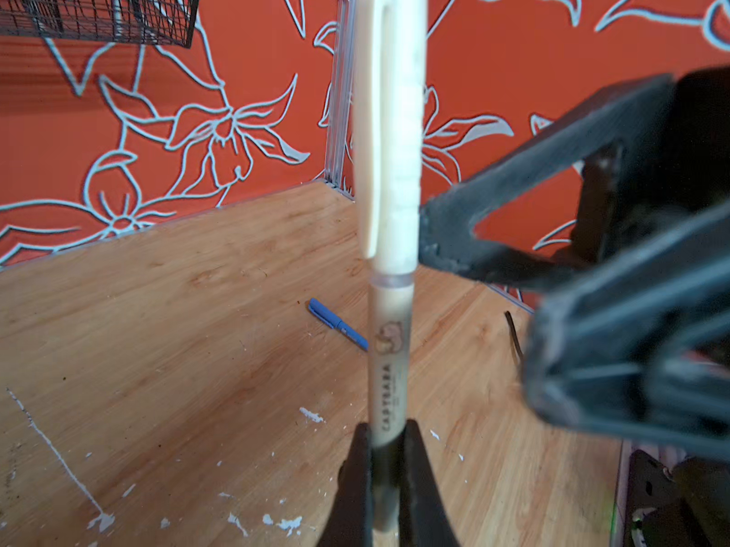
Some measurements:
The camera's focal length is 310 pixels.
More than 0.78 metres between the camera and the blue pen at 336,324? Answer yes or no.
no
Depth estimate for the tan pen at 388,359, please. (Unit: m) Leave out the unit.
0.080
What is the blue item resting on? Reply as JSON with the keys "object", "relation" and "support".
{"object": "blue pen", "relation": "on", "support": "wooden table"}
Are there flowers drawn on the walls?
Yes, the walls are decorated with outlined flowers.
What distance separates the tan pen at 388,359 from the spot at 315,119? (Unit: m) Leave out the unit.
0.735
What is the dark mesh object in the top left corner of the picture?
A black wire basket
